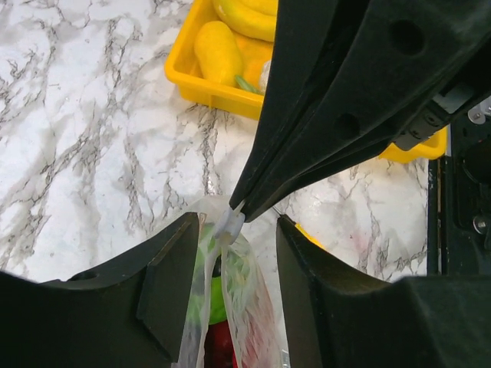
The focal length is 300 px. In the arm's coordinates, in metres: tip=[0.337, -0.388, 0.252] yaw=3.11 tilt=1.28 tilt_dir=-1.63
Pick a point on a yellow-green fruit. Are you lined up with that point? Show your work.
Yellow-green fruit: at (217, 51)
Where the gripper would land if lowered straight down: (234, 225)
Offset right in the image ≈ -0.018 m
Offset up in the image ≈ 0.281 m
Image right, in the arm's axes = (cos(yaw), sin(yaw)) = (cos(3.11), sin(3.11)) = (-1.000, 0.032)
Image up, in the arm's axes = (-sin(yaw), cos(yaw)) = (-0.032, -1.000)
Move = offset right × image right + offset up × image up = -0.018 × (-1.000, 0.032) + 0.281 × (-0.032, -1.000) = (0.009, -0.282) m
New position = tip + move = (0.337, -0.388) + (0.009, -0.282) = (0.346, -0.670) m
Distance to move = √(0.009² + (-0.282)²) = 0.282 m
Lined up (within 0.02 m)? 0.282 ≥ 0.02, so no
